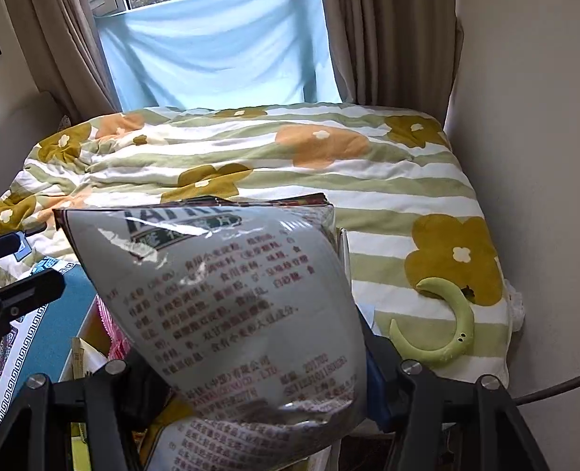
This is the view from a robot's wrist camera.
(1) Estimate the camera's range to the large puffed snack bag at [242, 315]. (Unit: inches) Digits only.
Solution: 2.8
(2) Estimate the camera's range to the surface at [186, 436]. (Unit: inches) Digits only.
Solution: 2.4
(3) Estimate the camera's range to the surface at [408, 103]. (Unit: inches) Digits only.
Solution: 46.2
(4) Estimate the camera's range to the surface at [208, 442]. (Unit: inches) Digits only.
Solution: 2.4
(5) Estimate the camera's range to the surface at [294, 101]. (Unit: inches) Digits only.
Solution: 54.8
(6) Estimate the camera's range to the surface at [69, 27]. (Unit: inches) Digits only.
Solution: 32.8
